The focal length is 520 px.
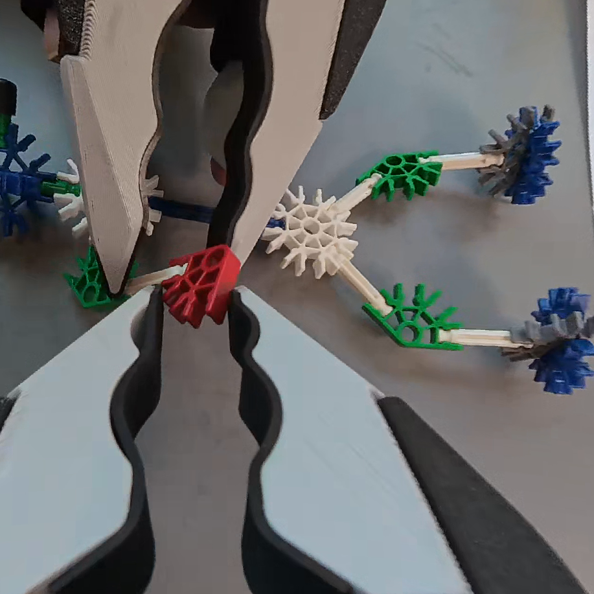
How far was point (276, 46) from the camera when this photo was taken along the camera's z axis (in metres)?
0.151

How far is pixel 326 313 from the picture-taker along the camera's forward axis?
0.688ft

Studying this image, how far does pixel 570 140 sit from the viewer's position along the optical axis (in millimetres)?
280

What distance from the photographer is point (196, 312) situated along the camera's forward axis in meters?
0.134

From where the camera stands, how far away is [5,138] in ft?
0.544

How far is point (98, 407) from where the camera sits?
86mm

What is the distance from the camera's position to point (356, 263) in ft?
0.727

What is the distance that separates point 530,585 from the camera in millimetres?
68

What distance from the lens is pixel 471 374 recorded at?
0.220 m
